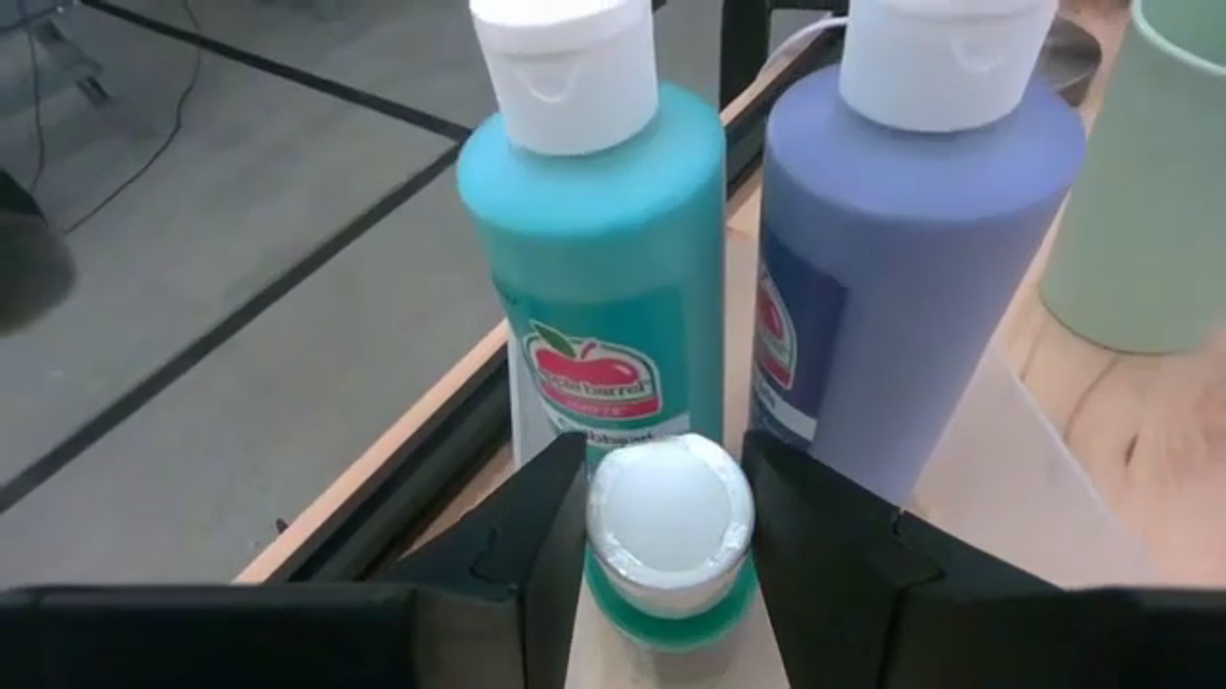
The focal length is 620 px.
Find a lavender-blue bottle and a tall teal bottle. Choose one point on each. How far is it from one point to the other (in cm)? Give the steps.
Lavender-blue bottle: at (926, 144), depth ≈ 9.8 cm
Tall teal bottle: at (589, 175), depth ≈ 10.2 cm
Difference across the image ≈ 5.4 cm
Depth difference = 10.2 − 9.8 = 0.4 cm
Straight-line distance = √(difference across the image² + depth difference²) = √(5.4² + 0.4²) = 5.4 cm
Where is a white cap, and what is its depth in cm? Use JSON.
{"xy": [939, 54], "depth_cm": 8.9}
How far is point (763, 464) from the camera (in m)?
0.092
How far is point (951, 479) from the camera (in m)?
0.203
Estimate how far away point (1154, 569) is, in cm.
17.9
